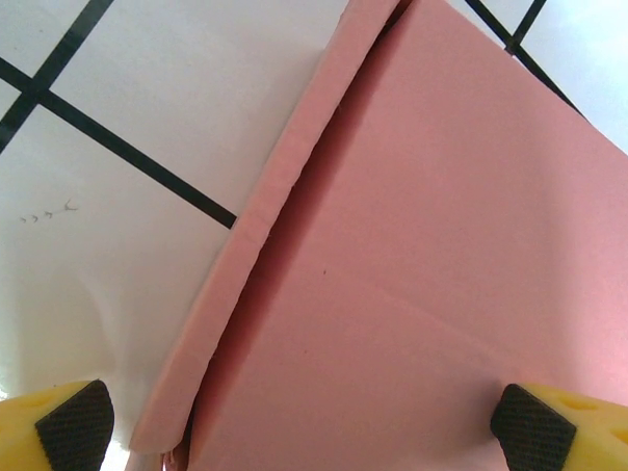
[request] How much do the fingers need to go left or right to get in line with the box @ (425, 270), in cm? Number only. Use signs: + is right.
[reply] 2.4
